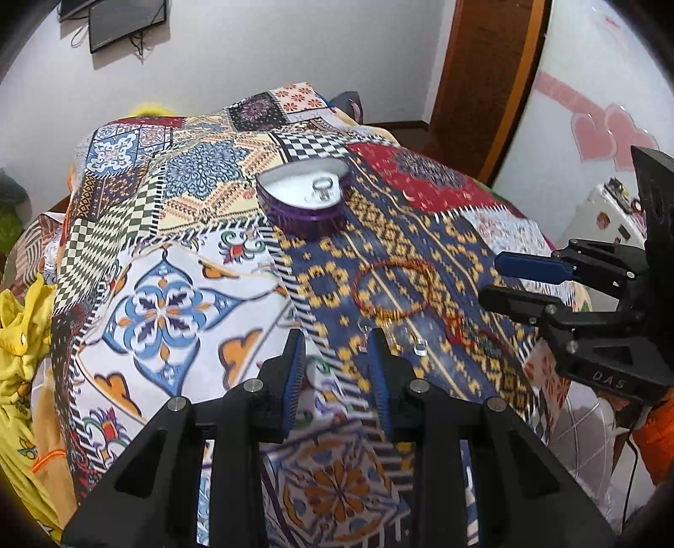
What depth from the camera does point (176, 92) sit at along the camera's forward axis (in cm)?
87.7

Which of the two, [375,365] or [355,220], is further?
[355,220]

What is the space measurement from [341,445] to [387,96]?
2.061 m

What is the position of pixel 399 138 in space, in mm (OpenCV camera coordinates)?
(474, -1031, 1777)

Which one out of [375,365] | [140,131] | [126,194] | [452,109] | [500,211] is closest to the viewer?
[375,365]

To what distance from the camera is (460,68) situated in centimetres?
132.3

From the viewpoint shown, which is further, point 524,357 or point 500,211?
point 500,211

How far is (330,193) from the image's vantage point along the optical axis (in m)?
0.234

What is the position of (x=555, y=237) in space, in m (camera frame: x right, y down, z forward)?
(0.947, -0.151, 0.821)

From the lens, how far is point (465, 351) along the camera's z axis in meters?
0.162

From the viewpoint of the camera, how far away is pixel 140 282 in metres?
0.157

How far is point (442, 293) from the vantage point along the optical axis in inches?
7.79

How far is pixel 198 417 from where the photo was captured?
6.3 cm

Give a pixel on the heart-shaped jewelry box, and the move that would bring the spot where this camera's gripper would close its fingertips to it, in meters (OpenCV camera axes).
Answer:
(305, 195), offset (-0.031, -0.108, 0.110)

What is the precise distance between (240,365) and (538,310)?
171 mm

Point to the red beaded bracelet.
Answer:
(394, 288)

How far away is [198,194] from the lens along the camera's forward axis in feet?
0.867

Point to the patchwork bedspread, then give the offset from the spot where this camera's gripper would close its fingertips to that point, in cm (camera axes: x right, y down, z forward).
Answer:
(176,269), offset (-12.8, -3.6, 4.8)

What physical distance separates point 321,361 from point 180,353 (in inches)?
3.39

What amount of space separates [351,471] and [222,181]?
12.26 inches
